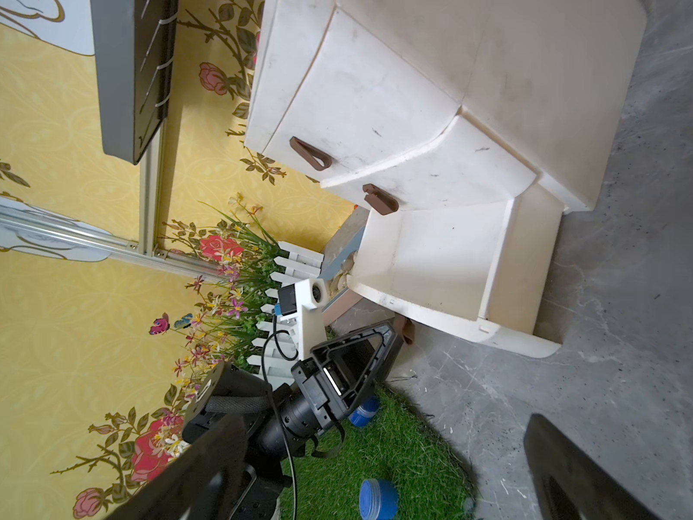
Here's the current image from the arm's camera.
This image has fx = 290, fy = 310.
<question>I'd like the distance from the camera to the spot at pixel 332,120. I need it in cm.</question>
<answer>19.6 cm</answer>
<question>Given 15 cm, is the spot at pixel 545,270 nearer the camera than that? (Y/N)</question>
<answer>N</answer>
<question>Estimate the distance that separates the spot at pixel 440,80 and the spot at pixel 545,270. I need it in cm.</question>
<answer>17.2 cm</answer>
